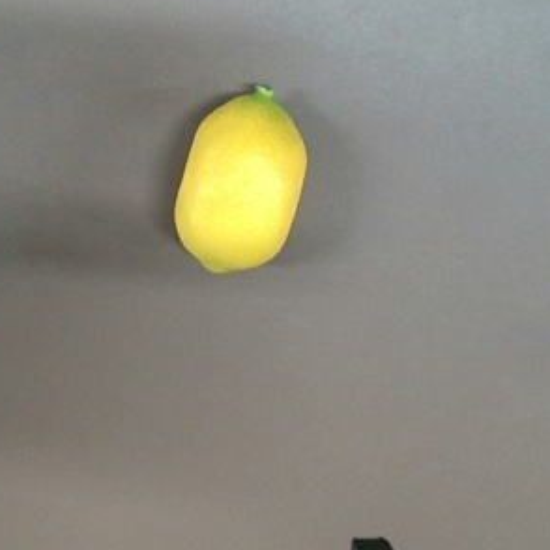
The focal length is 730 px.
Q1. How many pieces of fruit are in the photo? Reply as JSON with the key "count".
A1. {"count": 1}

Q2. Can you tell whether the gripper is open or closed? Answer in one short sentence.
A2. No, too little of the gripper is in view to tell.

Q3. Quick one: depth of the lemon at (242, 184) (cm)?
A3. 32.9

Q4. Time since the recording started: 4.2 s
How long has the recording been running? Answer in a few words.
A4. 4.2 s

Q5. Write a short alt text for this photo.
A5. Yellow lemon on a plain grey surface

